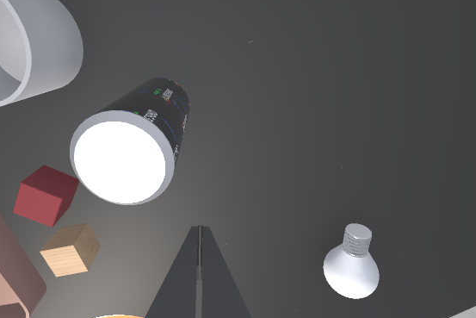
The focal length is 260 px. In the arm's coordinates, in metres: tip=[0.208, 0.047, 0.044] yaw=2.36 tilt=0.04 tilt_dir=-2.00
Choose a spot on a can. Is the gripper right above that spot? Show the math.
Can: at (132, 143)
Going straight down, the gripper lands at: (204, 142)
Offset right in the image ≈ -0.033 m
Offset up in the image ≈ 0.048 m
Image right, in the arm's axes = (cos(yaw), sin(yaw)) = (cos(2.36), sin(2.36)) = (-0.710, 0.704)
Image up, in the arm's axes = (-sin(yaw), cos(yaw)) = (-0.704, -0.710)
Move = offset right · image right + offset up · image up = -0.033 · (-0.710, 0.704) + 0.048 · (-0.704, -0.710) = (-0.010, -0.057) m
Goal = tip + move = (0.208, 0.047) + (-0.010, -0.057) = (0.198, -0.010) m
Distance to move = √((-0.010)² + (-0.057)²) = 0.058 m
Lined up (within 0.02 m)? 0.058 ≥ 0.02, so no
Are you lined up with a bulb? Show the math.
Bulb: at (352, 264)
Going straight down, the gripper lands at: (204, 142)
Offset right in the image ≈ 0.164 m
Offset up in the image ≈ -0.119 m
Image right, in the arm's axes = (cos(yaw), sin(yaw)) = (cos(2.36), sin(2.36)) = (-0.710, 0.704)
Image up, in the arm's axes = (-sin(yaw), cos(yaw)) = (-0.704, -0.710)
Move = offset right · image right + offset up · image up = 0.164 · (-0.710, 0.704) + (-0.119) · (-0.704, -0.710) = (-0.033, 0.200) m
Goal = tip + move = (0.208, 0.047) + (-0.033, 0.200) = (0.175, 0.247) m
Distance to move = √((-0.033)² + 0.200²) = 0.203 m
Lined up (within 0.02 m)? 0.203 ≥ 0.02, so no
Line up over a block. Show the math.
Block: at (46, 196)
Going straight down, the gripper lands at: (204, 142)
Offset right in the image ≈ -0.149 m
Offset up in the image ≈ -0.045 m
Image right, in the arm's axes = (cos(yaw), sin(yaw)) = (cos(2.36), sin(2.36)) = (-0.710, 0.704)
Image up, in the arm's axes = (-sin(yaw), cos(yaw)) = (-0.704, -0.710)
Move = offset right · image right + offset up · image up = -0.149 · (-0.710, 0.704) + (-0.045) · (-0.704, -0.710) = (0.137, -0.073) m
Goal = tip + move = (0.208, 0.047) + (0.137, -0.073) = (0.345, -0.026) m
Distance to move = √(0.137² + (-0.073)²) = 0.155 m
Lined up to begin with (within 0.02 m)? 0.155 ≥ 0.02, so no
